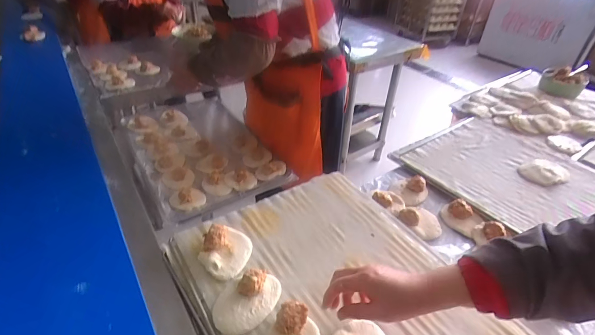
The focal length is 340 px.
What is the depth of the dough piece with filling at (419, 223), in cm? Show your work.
Edge pixels: (404, 208), (439, 236)
Physical span ≈ 9.8 cm
Span in pixels = √((439 - 404)² + (236 - 208)²) = 45 px
Depth = focal length · physical span / span in pixels = 340 · 9.8 / 45 = 74.0 cm
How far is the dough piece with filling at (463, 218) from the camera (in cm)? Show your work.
Edge pixels: (444, 205), (475, 227)
Physical span ≈ 8.4 cm
Span in pixels = √((475 - 444)² + (227 - 205)²) = 38 px
Depth = focal length · physical span / span in pixels = 340 · 8.4 / 38 = 75.2 cm
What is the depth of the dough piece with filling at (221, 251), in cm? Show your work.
Edge pixels: (236, 229), (213, 277)
Physical span ≈ 9.1 cm
Span in pixels = √((236 - 213)² + (277 - 229)²) = 53 px
Depth = focal length · physical span / span in pixels = 340 · 9.1 / 53 = 58.4 cm
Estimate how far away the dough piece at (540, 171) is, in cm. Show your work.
Edge pixels: (520, 165), (566, 182)
Physical span ≈ 12.7 cm
Span in pixels = √((566 - 520)² + (182 - 165)²) = 49 px
Depth = focal length · physical span / span in pixels = 340 · 12.7 / 49 = 88.1 cm
